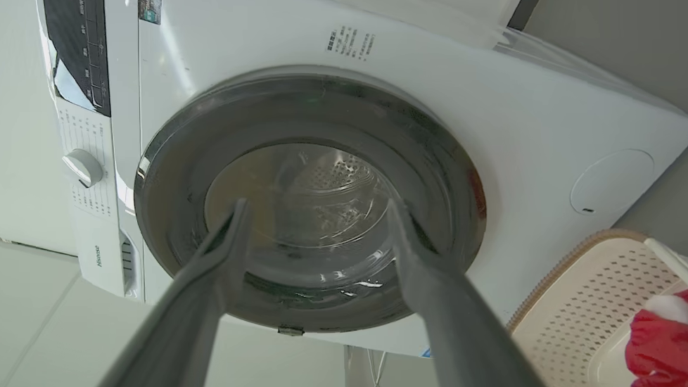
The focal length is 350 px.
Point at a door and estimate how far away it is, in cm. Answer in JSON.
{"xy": [302, 101], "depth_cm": 37.0}
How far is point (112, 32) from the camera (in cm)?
39.2
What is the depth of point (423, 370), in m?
1.015
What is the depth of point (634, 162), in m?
0.454
